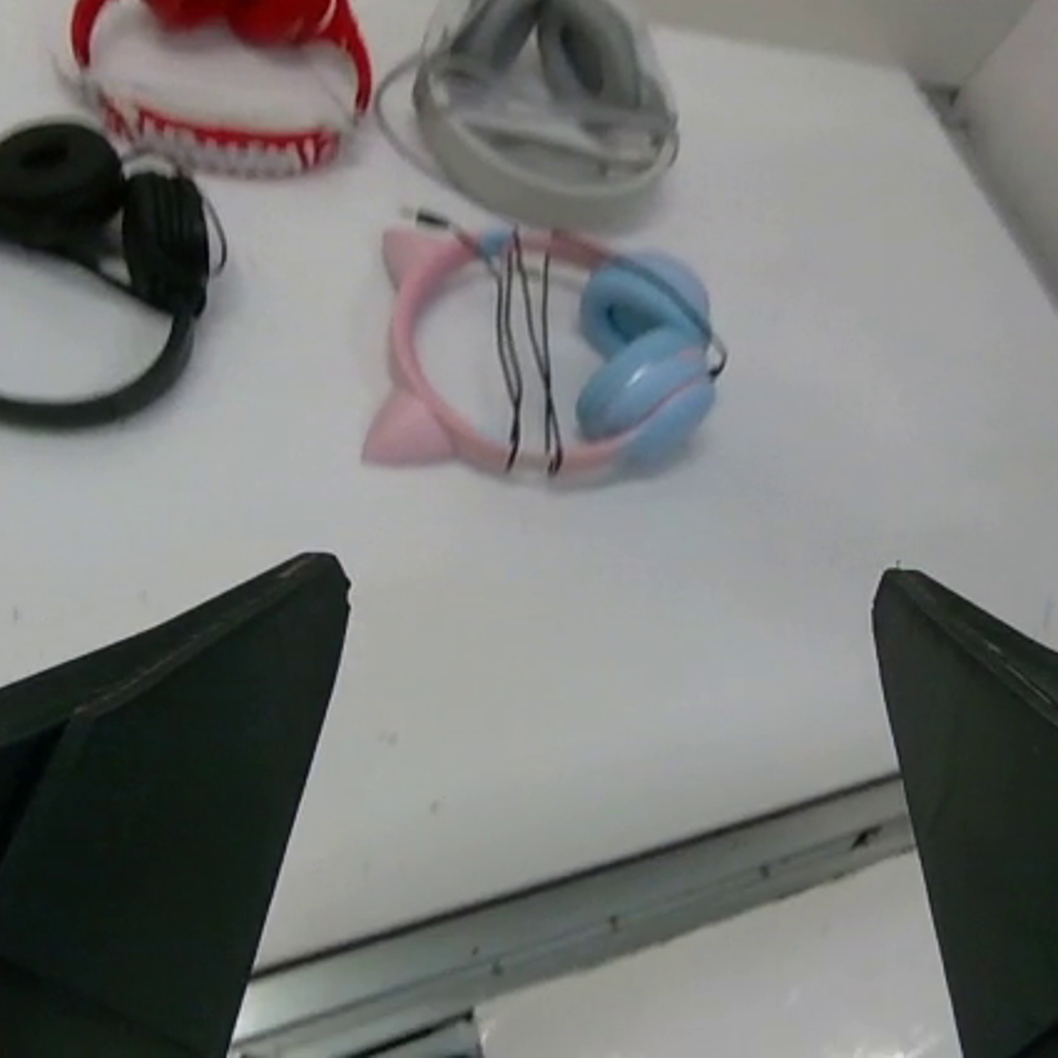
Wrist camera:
Grasp planning: width of the pink cat ear seen at [404, 434]?
Approximately 0.039 meters
Checking: how far is the headphones seen at [56, 185] from my camera right now?
Approximately 0.497 meters
